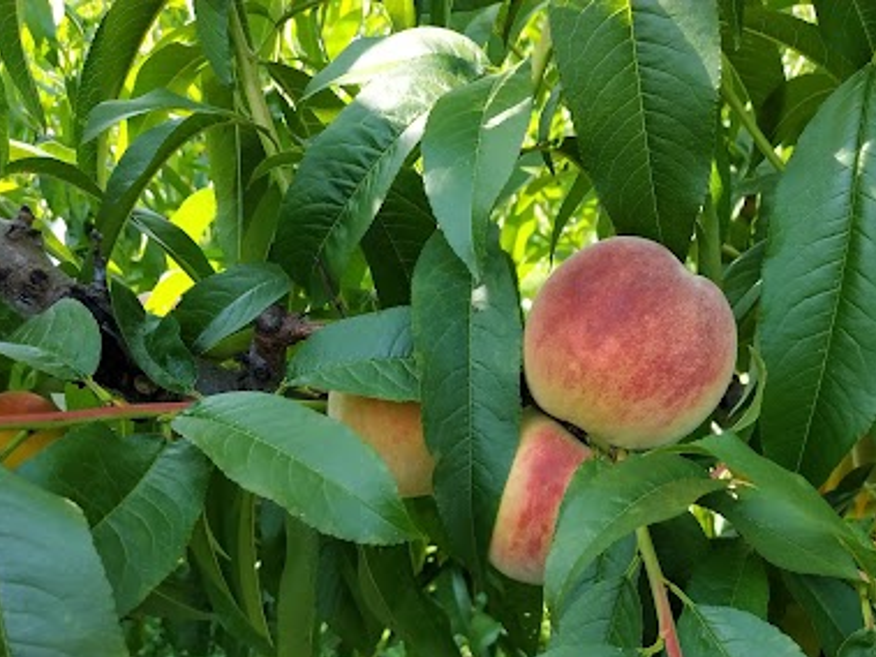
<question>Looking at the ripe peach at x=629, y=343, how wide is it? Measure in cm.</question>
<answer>About 6.9 centimeters.</answer>
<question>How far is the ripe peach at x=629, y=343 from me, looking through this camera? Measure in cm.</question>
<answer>The camera is 58.3 centimeters from the ripe peach at x=629, y=343.</answer>
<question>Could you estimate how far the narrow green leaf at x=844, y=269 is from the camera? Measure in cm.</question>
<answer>Around 54.7 centimeters.</answer>
